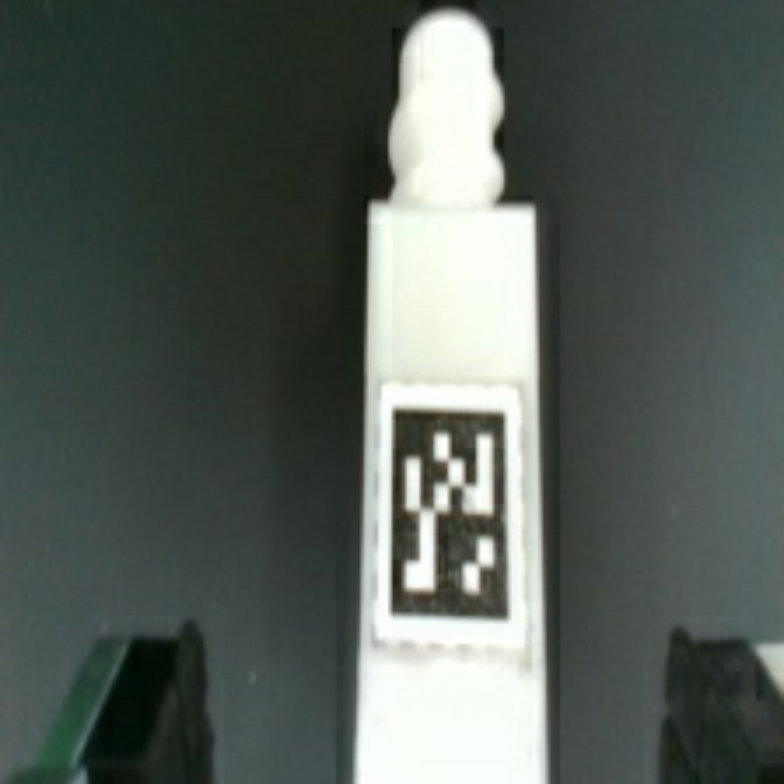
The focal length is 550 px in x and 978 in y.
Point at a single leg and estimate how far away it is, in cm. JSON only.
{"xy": [456, 386], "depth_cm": 9.7}
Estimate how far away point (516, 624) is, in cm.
9.1
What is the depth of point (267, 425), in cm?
12.8
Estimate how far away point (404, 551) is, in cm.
9.3
